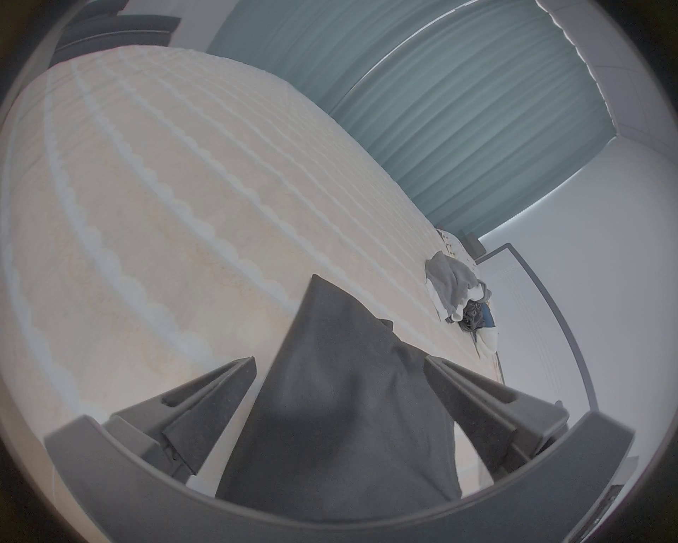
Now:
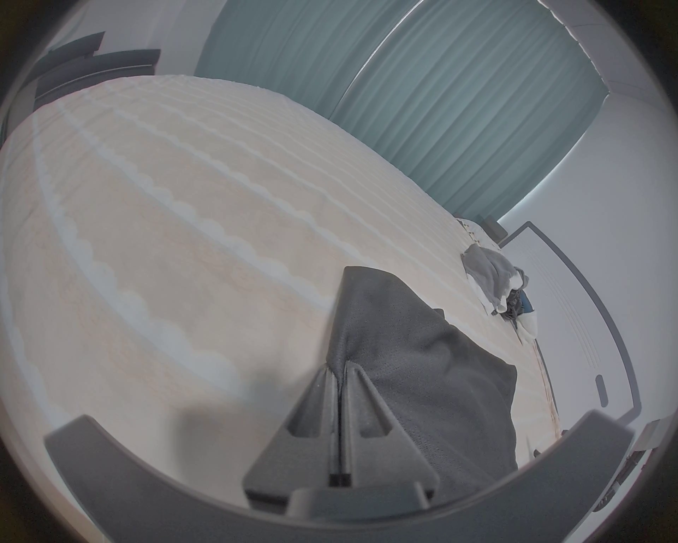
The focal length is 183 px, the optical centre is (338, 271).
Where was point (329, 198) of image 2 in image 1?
[286, 183]
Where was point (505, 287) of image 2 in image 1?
[462, 296]
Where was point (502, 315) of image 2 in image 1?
[460, 325]
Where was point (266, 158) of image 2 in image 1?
[237, 140]
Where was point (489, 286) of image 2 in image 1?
[446, 293]
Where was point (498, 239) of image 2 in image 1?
[475, 256]
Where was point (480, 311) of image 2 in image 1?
[430, 315]
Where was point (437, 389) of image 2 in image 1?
[334, 365]
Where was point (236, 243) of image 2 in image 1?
[182, 206]
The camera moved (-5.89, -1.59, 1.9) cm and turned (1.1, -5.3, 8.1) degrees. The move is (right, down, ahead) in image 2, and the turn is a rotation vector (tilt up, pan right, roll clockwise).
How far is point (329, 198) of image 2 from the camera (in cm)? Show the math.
Match in image 1: (286, 183)
Lens distortion: too large to triangulate
Estimated depth ~ 24.2 cm
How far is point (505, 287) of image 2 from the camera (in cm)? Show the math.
Match in image 1: (462, 296)
Lens distortion: too large to triangulate
Estimated depth ~ 36.5 cm
